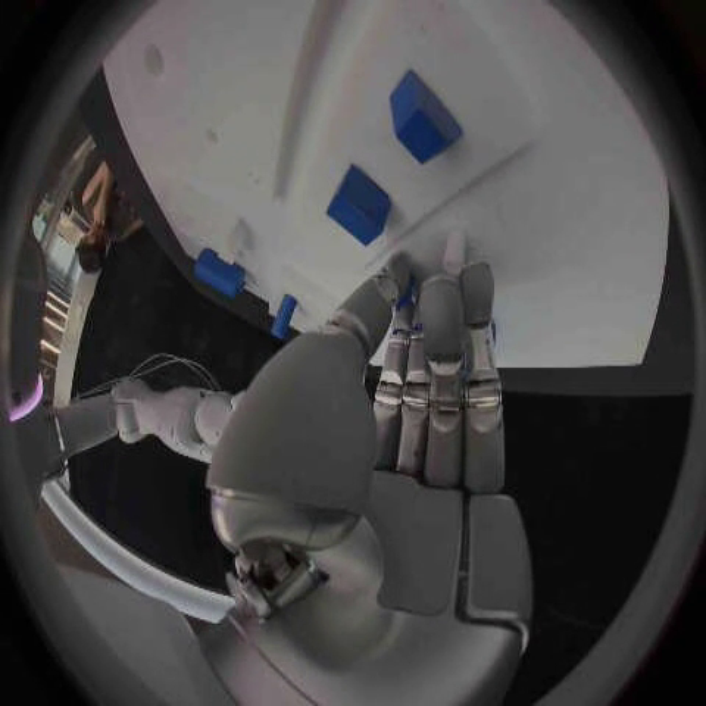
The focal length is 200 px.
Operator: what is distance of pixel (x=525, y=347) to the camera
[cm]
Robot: The depth is 12.8cm.
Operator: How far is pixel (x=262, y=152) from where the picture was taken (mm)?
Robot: The depth is 69mm.
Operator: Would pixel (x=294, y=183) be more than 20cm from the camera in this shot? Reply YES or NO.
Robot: NO
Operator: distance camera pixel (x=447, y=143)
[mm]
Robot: Depth: 36mm.
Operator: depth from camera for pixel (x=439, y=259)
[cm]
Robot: Somewhere near 10.3cm.
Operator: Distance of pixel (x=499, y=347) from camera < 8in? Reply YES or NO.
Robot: YES
